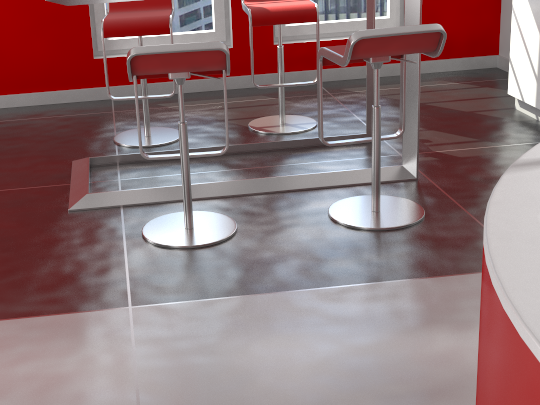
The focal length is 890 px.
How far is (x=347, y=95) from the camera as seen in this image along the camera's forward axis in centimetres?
612

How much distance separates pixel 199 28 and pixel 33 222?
280cm

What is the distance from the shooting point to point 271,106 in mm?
5915

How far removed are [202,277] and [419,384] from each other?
1.04 metres

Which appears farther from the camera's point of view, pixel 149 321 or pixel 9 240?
pixel 9 240

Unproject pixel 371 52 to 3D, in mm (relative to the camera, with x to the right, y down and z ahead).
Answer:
(400, -596, 3561)

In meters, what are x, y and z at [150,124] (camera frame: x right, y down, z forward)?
(-0.76, -0.50, 5.59)

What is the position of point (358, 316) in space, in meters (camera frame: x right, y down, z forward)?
(0.30, 0.39, 3.08)

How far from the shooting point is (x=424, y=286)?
329 centimetres

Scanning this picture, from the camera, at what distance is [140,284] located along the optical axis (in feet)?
11.0

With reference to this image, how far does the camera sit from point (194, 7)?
20.8ft

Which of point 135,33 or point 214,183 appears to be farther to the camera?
point 135,33

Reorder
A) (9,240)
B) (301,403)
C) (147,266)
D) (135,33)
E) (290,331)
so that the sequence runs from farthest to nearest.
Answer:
1. (135,33)
2. (9,240)
3. (147,266)
4. (290,331)
5. (301,403)

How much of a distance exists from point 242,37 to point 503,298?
5299 mm

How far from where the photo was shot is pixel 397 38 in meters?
3.54

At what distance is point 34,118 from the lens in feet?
19.2

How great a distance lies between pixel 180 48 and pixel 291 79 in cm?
321

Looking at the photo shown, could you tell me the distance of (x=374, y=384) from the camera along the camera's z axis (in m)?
2.68

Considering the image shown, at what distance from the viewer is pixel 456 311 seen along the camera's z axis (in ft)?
10.2

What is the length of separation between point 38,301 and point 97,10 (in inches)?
136

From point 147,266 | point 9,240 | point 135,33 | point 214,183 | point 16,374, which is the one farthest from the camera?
point 135,33

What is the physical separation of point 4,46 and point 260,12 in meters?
2.07

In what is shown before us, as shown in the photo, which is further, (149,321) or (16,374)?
(149,321)
